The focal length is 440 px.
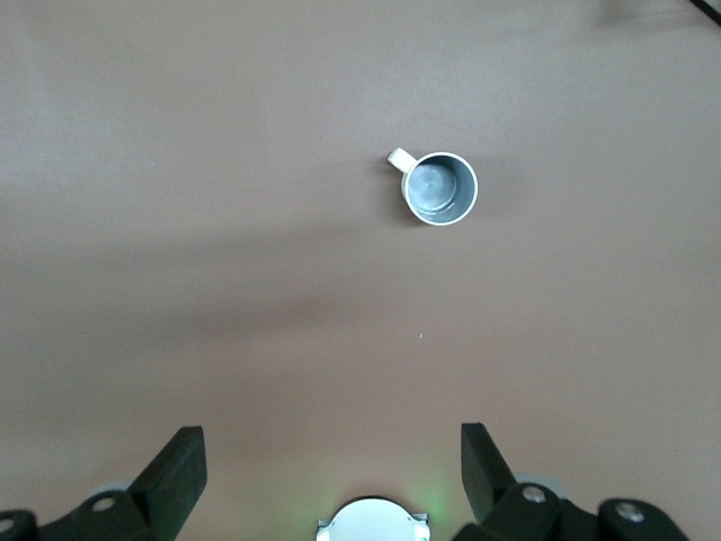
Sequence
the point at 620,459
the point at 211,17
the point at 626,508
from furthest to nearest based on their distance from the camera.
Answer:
1. the point at 620,459
2. the point at 211,17
3. the point at 626,508

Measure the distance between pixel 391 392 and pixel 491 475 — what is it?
0.565 m

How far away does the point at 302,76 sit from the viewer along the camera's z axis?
55.3 centimetres

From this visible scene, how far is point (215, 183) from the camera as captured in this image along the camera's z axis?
58.7 cm

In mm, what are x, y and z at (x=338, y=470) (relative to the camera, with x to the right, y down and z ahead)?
(-40, 320, 702)

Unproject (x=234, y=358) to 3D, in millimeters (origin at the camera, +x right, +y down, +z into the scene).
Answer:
(-193, 130, 653)

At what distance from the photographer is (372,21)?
0.536 meters

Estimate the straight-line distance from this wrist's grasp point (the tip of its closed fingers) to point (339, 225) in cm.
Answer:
45.5

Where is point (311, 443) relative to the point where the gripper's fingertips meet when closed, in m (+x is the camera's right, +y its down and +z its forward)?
(-0.071, 0.212, 0.526)

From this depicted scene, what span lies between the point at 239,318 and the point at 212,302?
0.147ft

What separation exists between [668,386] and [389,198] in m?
0.515

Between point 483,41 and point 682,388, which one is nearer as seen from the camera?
point 483,41

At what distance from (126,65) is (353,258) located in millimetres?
382

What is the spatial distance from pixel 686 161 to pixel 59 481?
3.486 ft

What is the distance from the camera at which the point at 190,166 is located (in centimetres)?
58.2

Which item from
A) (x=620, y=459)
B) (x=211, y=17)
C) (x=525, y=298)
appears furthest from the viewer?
(x=620, y=459)

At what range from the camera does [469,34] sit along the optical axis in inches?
21.21

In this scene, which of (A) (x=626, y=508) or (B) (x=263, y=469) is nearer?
(A) (x=626, y=508)

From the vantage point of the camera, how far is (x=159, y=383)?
0.664m

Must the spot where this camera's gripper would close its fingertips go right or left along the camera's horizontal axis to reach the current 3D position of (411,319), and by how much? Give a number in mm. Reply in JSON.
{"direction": "right", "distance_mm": 81}

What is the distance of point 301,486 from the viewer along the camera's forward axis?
710 mm

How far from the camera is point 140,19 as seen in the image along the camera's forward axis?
0.537 metres

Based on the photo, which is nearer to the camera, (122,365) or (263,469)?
(122,365)

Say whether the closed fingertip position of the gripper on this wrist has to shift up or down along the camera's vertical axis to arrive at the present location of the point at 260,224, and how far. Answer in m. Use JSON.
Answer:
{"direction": "up", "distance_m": 0.125}

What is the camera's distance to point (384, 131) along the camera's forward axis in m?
0.570

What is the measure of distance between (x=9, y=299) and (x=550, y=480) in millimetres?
877

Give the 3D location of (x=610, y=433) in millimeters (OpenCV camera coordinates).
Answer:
(389, 254, 681)
